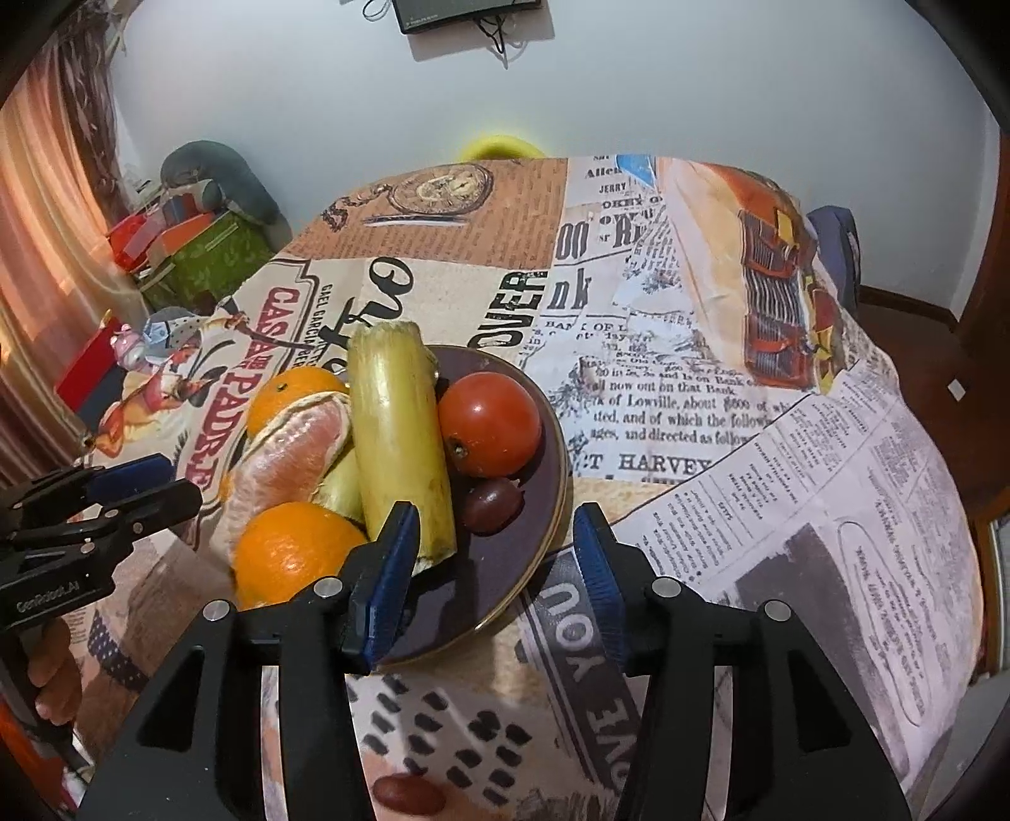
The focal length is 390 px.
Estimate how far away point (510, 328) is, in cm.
29.6
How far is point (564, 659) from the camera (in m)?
0.137
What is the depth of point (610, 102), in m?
0.807
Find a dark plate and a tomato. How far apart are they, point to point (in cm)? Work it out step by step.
Dark plate: pixel (457, 597), depth ≈ 14.4 cm
Tomato: pixel (489, 420), depth ≈ 16.0 cm
Gap across the image ≈ 7.2 cm
Depth gap = 16.0 − 14.4 = 1.6 cm
Distance = √(gap across the image² + depth gap²) = √(7.2² + 1.6²) = 7.4 cm
